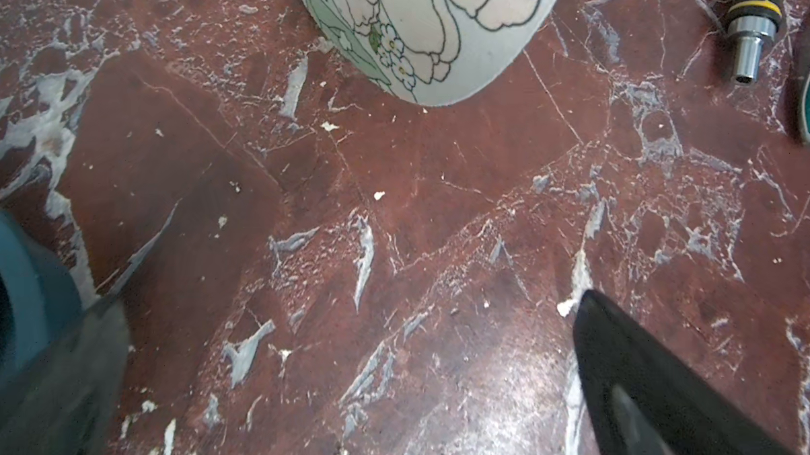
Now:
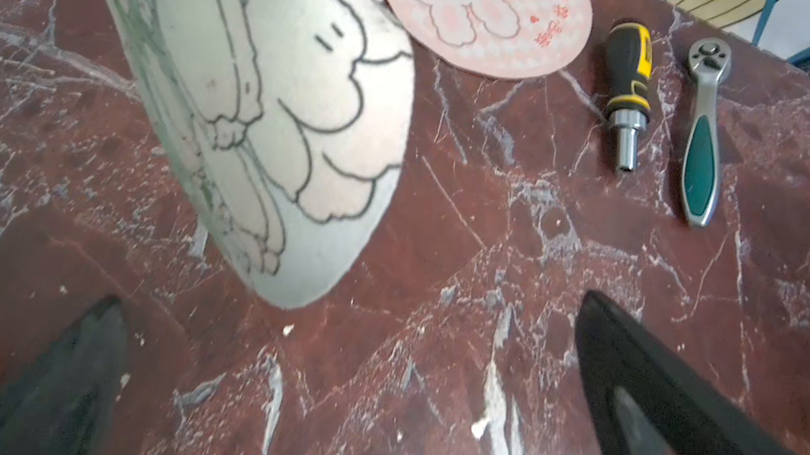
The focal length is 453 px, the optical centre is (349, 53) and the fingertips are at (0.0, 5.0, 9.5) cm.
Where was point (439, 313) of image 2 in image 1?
[530, 199]
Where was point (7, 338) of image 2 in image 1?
[108, 171]
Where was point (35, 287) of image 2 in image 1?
[131, 127]
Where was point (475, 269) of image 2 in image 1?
[569, 161]
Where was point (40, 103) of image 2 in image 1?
out of view
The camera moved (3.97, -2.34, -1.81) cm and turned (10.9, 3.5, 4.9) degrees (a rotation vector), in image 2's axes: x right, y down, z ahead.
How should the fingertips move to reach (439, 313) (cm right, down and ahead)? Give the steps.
Match in image 1: (530, 199)
Lens distortion: small
Without the rotation = (530, 199) rotated by (-10.9, -3.5, -4.9) degrees = (528, 280)
Parallax in x = 528 - 439 = 89 px
Pixels from centre = 528 - 349 = 179 px
Depth = (focal length × move right - pixels from centre × move ahead) / parallax = (453 × 3.97 - 179 × (-1.81)) / 89 = (1798.41 - (-323.99)) / 89 = 2122.4 / 89 = 23.8 cm
Right of the camera ≈ 4.7 cm
Down from the camera ≈ 12.8 cm
From the fingertips = (right, down, depth) - fingertips = (4.7, 12.8, 23.8) - (0.0, 5.0, 9.5) = (4.7, 7.8, 14.3) cm
If I closed now, would that point be between the fingertips? no
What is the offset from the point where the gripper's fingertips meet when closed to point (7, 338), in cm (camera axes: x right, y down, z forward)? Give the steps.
Match in image 1: (108, 171)
Lens distortion: small
Without the rotation = (108, 171) rotated by (-10.9, -3.5, -4.9) degrees = (67, 300)
Parallax in x = 67 - 7 = 60 px
Pixels from centre = 67 - 349 = -282 px
Depth = (focal length × move right - pixels from centre × move ahead) / parallax = (453 × 3.97 - (-282) × (-1.81)) / 60 = (1798.41 - 510.42) / 60 = 1287.99 / 60 = 21.5 cm
Right of the camera ≈ -16.3 cm
Down from the camera ≈ 12.7 cm
From the fingertips = (right, down, depth) - fingertips = (-16.3, 12.7, 21.5) - (0.0, 5.0, 9.5) = (-16.3, 7.7, 12.0) cm
If I closed now, would that point be between the fingertips? no
